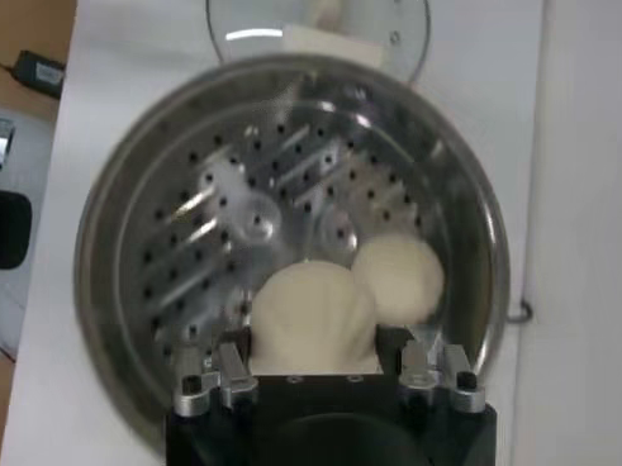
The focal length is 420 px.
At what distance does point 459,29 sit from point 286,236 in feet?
1.321

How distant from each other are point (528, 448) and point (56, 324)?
0.564 m

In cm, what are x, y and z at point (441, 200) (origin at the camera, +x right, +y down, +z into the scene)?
(10.7, -2.6, 34.8)

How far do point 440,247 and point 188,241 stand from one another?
209mm

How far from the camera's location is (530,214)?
0.552 metres

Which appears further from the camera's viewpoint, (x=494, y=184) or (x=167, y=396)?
(x=494, y=184)

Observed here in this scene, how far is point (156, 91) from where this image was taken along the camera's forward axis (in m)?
0.489

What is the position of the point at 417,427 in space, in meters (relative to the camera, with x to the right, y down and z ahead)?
(0.036, 0.065, 0.140)

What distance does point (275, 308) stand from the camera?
0.228 metres

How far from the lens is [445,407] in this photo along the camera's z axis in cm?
15.1

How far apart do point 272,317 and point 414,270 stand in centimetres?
13.5

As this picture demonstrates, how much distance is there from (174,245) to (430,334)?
0.222 meters

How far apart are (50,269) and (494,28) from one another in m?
0.631

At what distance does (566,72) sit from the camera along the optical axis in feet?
1.745

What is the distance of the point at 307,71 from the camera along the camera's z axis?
0.299m

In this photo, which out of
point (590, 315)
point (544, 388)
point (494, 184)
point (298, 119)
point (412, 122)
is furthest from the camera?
point (494, 184)

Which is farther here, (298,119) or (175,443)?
(298,119)

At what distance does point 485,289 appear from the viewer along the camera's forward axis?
30.9 cm

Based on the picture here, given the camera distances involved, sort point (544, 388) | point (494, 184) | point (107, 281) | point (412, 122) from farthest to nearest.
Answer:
point (494, 184)
point (544, 388)
point (412, 122)
point (107, 281)

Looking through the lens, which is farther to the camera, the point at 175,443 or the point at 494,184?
the point at 494,184

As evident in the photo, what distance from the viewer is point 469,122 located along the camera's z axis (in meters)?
0.548

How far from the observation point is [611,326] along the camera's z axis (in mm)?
414

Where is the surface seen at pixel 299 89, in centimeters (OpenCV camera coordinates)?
(-0.9, -11.2, 32.8)
